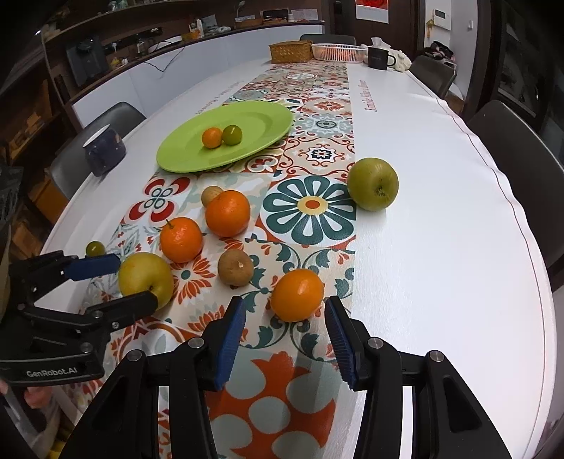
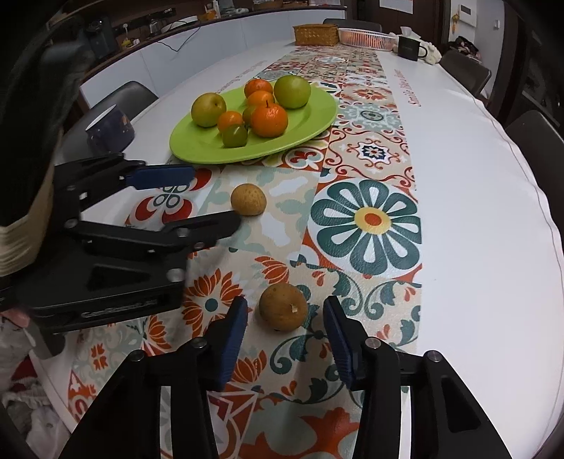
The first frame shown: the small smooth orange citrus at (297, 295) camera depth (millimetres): 132
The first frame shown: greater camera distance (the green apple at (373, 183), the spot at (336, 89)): spot at (336, 89)
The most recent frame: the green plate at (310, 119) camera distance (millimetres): 217
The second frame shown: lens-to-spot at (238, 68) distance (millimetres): 458
